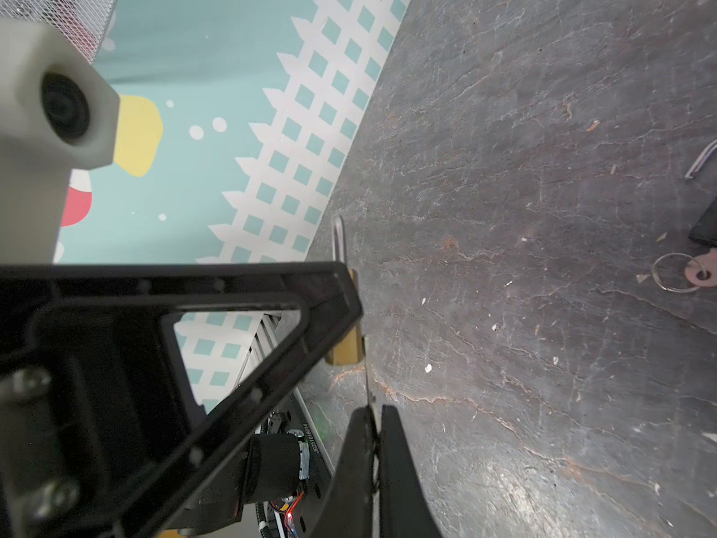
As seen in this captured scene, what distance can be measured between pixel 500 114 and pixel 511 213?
104 mm

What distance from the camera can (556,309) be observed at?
0.199 m

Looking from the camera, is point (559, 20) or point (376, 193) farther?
point (376, 193)

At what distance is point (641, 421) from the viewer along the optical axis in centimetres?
15.3

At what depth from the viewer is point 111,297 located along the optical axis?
0.069 metres

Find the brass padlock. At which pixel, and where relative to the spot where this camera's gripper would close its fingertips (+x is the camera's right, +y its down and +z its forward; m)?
(347, 354), offset (-0.008, -0.025, -0.013)

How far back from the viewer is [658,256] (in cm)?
16.3

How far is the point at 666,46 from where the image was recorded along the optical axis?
0.601 ft

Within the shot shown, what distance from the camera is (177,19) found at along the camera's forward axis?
0.444 m

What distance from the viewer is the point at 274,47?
507mm

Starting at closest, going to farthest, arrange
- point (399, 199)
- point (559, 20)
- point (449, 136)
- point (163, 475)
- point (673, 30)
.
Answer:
point (163, 475) < point (673, 30) < point (559, 20) < point (449, 136) < point (399, 199)

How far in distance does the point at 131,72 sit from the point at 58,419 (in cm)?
54.0

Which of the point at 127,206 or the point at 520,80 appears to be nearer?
the point at 520,80

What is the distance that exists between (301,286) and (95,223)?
1.808 feet

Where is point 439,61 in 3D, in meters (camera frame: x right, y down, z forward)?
(0.108, -0.259, 0.386)

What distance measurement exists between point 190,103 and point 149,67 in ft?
0.202

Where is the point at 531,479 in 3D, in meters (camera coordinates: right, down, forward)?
(0.109, 0.124, 0.188)

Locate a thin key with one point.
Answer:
[367, 387]

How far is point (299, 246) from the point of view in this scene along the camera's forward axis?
0.630m
